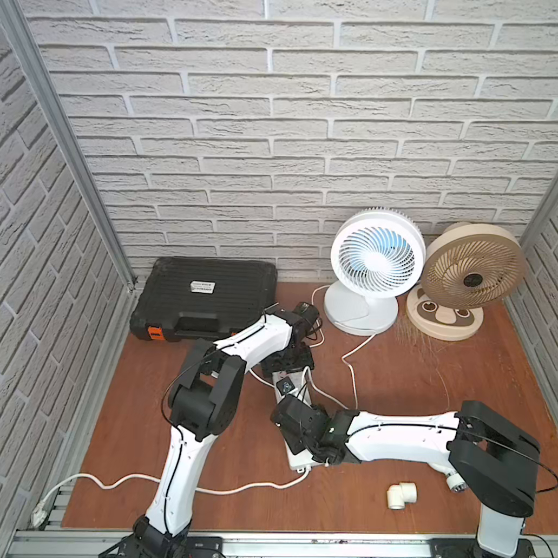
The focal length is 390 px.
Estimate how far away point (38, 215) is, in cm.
82.5
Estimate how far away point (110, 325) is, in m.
1.16
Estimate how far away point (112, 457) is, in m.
0.88
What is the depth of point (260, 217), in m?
1.09
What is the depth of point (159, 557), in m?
0.65
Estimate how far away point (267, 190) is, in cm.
102.6
